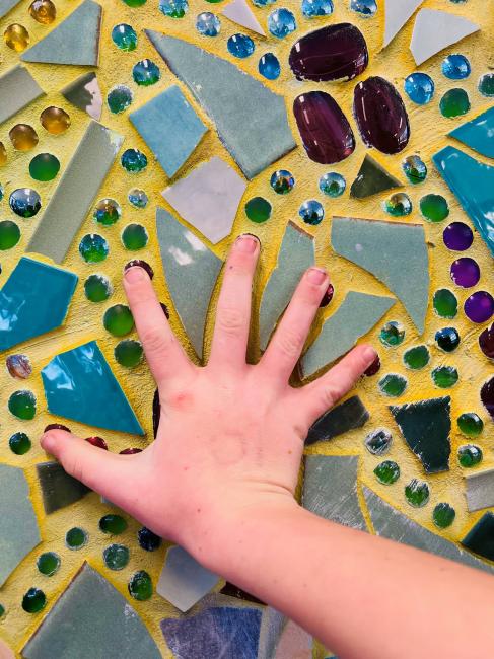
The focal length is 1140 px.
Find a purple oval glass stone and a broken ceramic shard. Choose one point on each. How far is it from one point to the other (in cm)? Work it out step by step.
Purple oval glass stone: at (380, 116), depth ≈ 61.0 cm
Broken ceramic shard: at (187, 274), depth ≈ 60.3 cm
Offset across the image ≈ 13.4 cm
Depth offset = 61.0 - 60.3 = 0.7 cm
Total distance = √(offset across the image² + depth offset²) = √(13.4² + 0.7²) = 13.4 cm
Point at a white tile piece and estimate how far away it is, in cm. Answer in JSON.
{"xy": [208, 198], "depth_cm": 60.4}
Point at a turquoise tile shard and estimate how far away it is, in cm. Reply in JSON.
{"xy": [231, 103], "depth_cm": 60.1}
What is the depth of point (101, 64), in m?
0.59
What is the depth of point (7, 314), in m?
0.59
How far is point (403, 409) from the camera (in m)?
0.62
